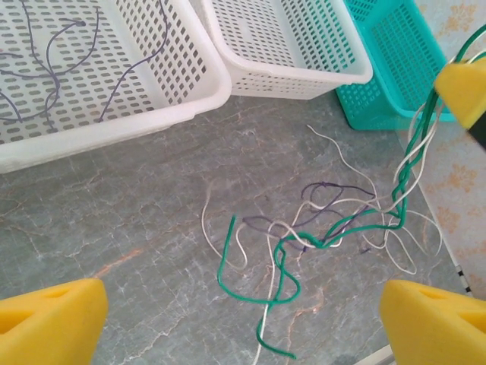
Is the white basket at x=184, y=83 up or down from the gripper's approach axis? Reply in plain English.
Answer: Go up.
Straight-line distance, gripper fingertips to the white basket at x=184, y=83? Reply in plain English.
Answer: Estimated at 11.8 inches.
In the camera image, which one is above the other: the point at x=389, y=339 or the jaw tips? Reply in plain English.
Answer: In the camera image, the jaw tips are above the point at x=389, y=339.
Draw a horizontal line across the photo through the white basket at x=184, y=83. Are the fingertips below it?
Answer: Yes.
